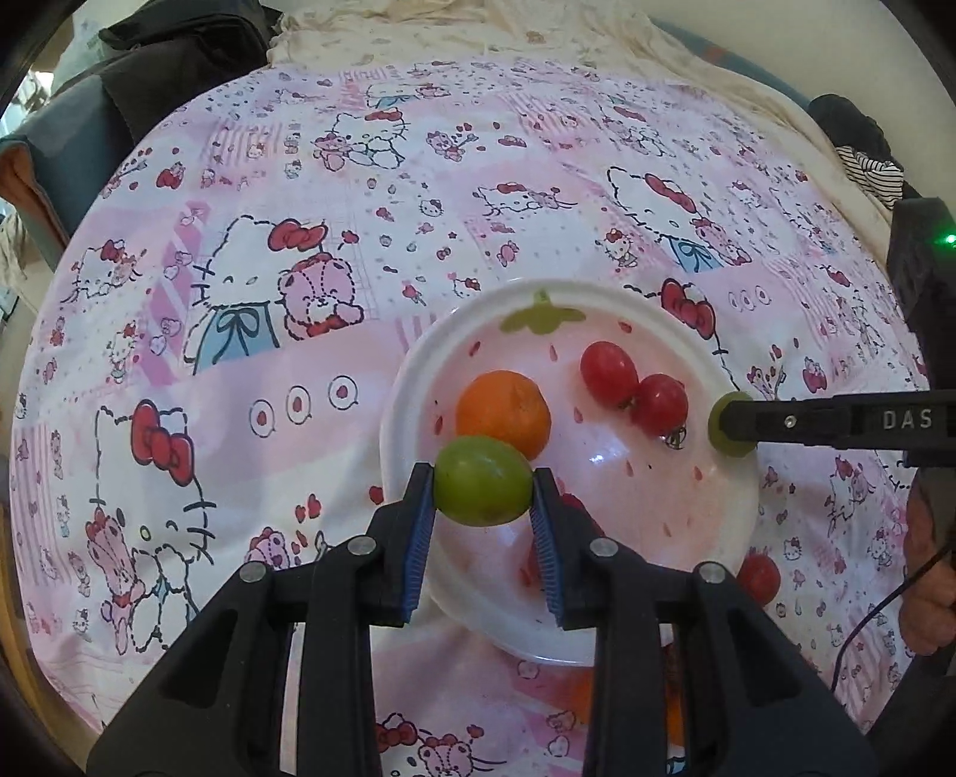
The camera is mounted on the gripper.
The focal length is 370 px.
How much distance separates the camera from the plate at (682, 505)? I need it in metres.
Approx. 0.173 metres
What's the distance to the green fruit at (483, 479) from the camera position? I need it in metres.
Approx. 0.107 metres
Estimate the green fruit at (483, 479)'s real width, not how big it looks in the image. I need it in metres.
Approx. 0.030 metres
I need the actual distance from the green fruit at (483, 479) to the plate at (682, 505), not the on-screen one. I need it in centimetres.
Approx. 13.4 centimetres
